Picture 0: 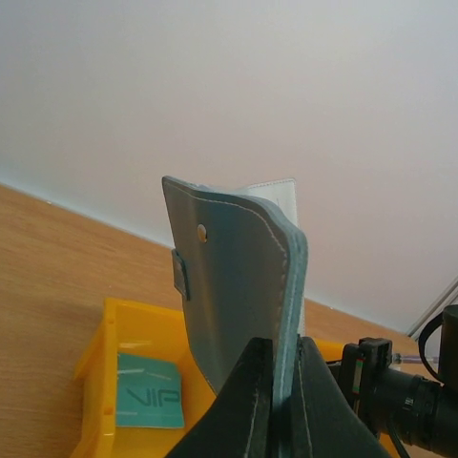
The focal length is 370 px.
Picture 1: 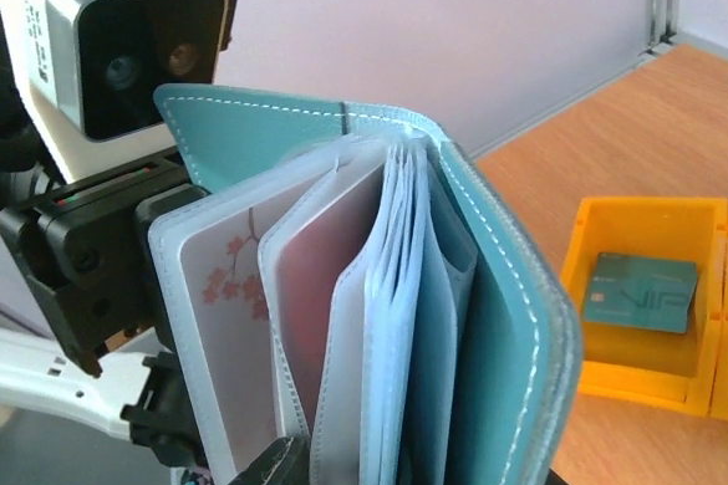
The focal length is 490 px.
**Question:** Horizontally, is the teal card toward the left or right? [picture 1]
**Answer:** right

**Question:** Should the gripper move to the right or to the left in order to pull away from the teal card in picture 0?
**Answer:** right

